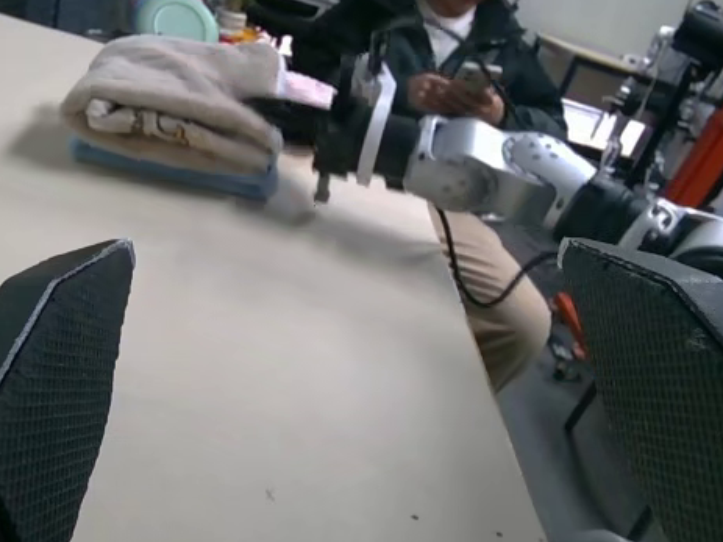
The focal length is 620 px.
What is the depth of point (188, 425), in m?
0.251
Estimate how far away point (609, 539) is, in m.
0.386
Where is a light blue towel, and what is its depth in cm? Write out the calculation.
Position in the image: (253, 188)
Opposite edges: (75, 158), (276, 182)
Apparent span = √((276 − 75)² + (182 − 158)²) = 202 px
Actual span ≈ 15.3 cm
Depth = focal length × actual span ÷ apparent span = 620 × 15.3 ÷ 202 = 47.0 cm
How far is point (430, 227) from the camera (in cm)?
52.1
